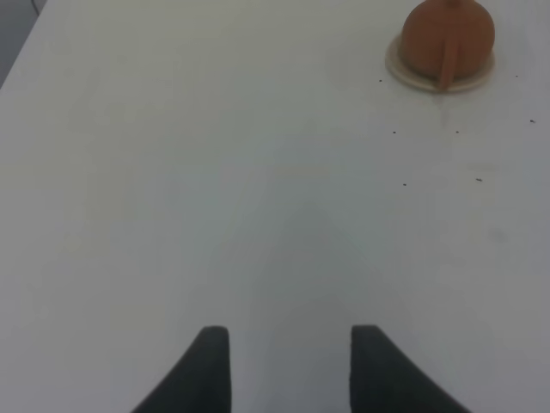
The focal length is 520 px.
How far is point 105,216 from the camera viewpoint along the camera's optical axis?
17.67 inches

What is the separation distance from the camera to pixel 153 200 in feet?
1.487

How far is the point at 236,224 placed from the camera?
1.399 ft

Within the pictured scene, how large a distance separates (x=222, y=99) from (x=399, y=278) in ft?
0.827

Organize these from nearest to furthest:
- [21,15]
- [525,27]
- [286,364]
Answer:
[286,364]
[525,27]
[21,15]

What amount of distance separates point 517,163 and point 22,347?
40.5 cm

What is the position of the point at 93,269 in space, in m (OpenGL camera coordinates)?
(-0.144, -0.051, -0.418)

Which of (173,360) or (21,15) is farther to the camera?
(21,15)

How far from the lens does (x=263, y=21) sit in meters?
0.582

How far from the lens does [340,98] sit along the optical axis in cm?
49.3

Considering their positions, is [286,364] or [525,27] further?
[525,27]

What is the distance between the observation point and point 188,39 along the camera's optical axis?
582 millimetres

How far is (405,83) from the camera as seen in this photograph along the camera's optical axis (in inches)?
19.72

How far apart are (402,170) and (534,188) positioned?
0.100 m

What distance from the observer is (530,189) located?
40.9 cm

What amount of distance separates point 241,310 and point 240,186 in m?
0.115

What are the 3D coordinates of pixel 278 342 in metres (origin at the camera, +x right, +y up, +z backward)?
(0.003, -0.095, -0.364)

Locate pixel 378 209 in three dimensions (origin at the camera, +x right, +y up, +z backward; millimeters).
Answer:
(83, -3, -418)

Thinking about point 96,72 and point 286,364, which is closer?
point 286,364

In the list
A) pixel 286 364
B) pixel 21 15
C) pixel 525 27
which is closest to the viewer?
pixel 286 364

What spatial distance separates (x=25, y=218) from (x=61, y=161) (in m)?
0.066

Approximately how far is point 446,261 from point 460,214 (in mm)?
44

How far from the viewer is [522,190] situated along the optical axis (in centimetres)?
41.0
